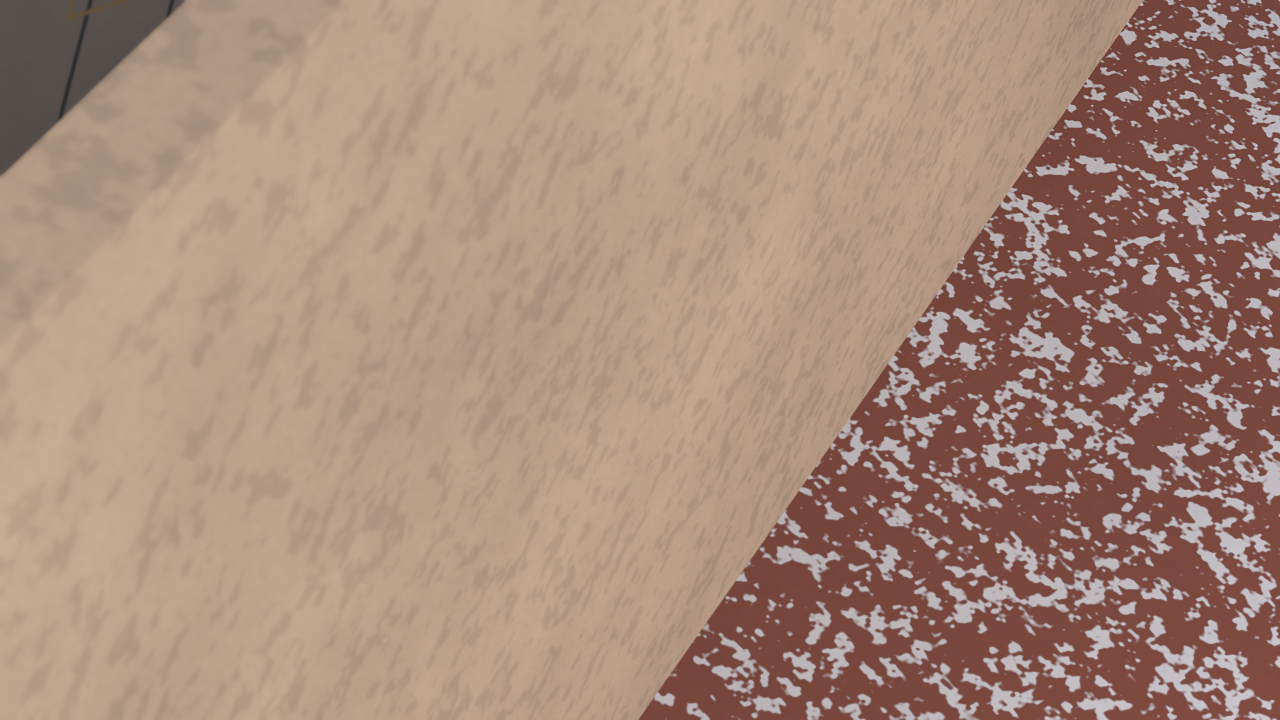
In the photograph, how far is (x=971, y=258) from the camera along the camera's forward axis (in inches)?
24.30

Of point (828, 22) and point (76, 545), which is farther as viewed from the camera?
point (828, 22)

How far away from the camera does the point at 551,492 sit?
1.401 ft

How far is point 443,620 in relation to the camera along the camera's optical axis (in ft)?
1.336

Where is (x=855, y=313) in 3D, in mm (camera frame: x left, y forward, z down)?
(-32, 551, -7)

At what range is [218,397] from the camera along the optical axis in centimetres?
30.7

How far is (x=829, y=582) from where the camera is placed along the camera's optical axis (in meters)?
0.560

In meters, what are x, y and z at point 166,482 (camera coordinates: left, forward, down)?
(0.039, 0.304, 0.010)

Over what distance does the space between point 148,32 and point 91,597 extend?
13.9 centimetres

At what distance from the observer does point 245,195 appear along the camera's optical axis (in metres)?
0.292

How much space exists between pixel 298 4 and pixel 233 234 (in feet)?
0.062

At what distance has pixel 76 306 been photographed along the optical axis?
0.270 m

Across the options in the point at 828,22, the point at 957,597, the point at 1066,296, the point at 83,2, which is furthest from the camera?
the point at 1066,296

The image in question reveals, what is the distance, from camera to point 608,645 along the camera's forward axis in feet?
1.618

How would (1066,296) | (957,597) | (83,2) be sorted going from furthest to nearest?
(1066,296), (957,597), (83,2)

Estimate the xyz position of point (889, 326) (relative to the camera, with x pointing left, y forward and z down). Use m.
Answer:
(-0.039, 0.582, -0.005)

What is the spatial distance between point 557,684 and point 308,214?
0.177 meters

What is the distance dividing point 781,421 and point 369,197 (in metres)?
0.221

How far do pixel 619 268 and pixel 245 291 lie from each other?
0.370 feet

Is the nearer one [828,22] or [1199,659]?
[828,22]

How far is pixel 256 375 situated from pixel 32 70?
11.2cm

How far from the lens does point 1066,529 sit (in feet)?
1.890

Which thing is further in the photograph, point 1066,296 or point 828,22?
point 1066,296
